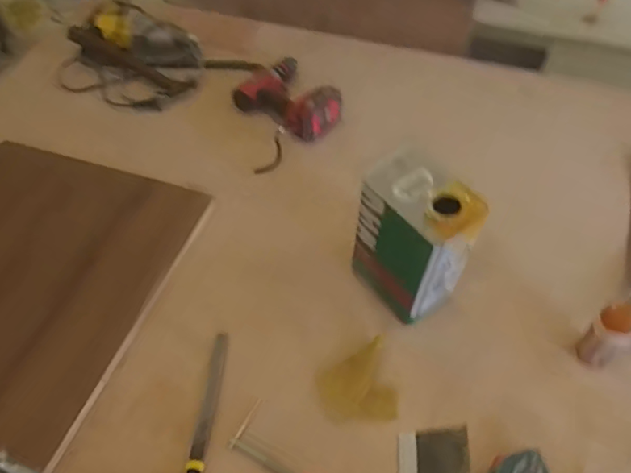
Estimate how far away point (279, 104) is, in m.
1.109
